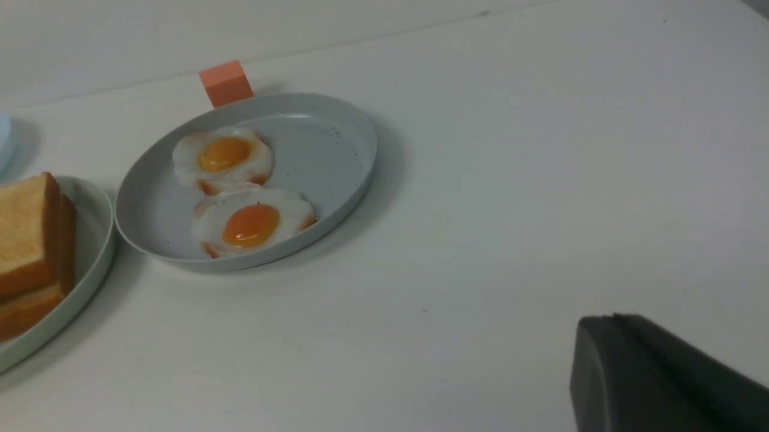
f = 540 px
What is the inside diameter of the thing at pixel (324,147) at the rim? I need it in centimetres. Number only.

18

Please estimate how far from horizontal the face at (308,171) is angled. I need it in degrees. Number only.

1

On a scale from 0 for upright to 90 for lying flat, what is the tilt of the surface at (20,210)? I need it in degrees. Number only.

85

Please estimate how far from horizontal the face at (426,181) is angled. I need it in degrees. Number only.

0

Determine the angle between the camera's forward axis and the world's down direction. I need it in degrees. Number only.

47

